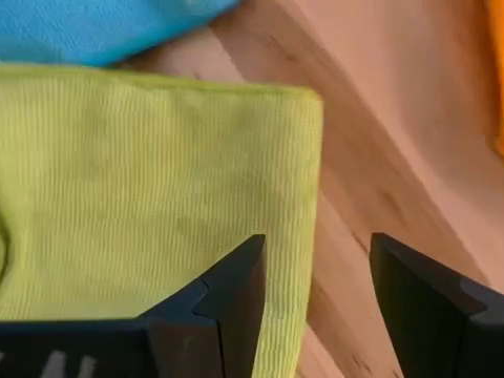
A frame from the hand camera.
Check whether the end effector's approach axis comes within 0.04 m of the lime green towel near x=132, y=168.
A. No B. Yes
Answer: A. No
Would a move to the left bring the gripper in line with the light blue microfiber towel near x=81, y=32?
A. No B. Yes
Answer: B. Yes
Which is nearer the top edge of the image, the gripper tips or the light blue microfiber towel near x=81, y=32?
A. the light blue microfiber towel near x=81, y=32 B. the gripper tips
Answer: A. the light blue microfiber towel near x=81, y=32
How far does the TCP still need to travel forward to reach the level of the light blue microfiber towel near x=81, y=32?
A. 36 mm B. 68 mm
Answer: B. 68 mm
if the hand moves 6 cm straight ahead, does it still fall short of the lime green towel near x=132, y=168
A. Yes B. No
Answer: B. No
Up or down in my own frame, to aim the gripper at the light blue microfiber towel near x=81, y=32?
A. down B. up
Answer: B. up
